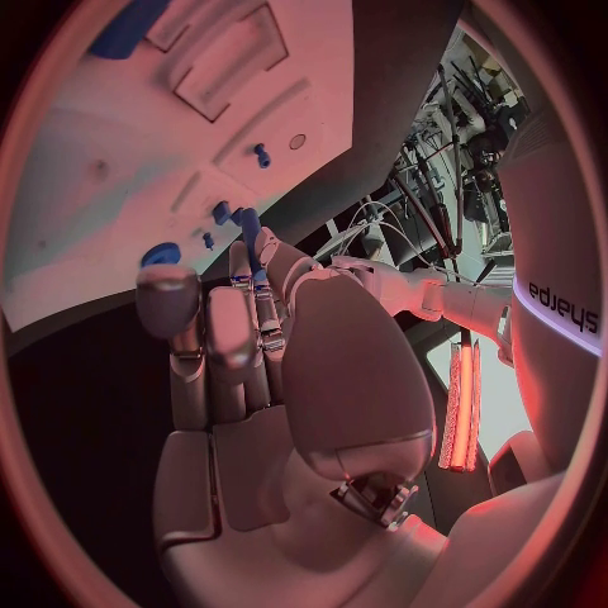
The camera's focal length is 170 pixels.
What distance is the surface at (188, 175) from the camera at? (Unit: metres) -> about 0.132 metres
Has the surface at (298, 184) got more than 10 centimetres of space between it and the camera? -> yes
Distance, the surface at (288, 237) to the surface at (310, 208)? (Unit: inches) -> about 6.3 inches
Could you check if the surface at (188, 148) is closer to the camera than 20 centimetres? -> yes
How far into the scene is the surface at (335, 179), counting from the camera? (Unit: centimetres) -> about 34.1 centimetres
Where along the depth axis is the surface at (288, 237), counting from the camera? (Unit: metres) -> about 0.581 metres
